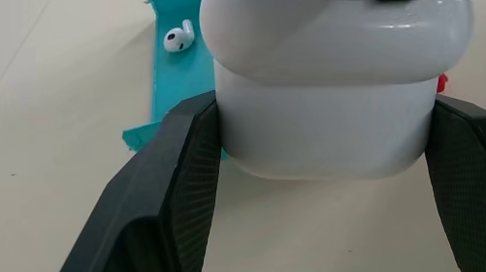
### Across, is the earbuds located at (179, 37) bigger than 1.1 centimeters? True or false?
True

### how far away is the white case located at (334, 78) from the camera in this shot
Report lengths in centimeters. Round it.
8 centimeters

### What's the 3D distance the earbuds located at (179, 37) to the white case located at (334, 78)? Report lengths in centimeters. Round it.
21 centimeters

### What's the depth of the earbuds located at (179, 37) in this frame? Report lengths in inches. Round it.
10 inches

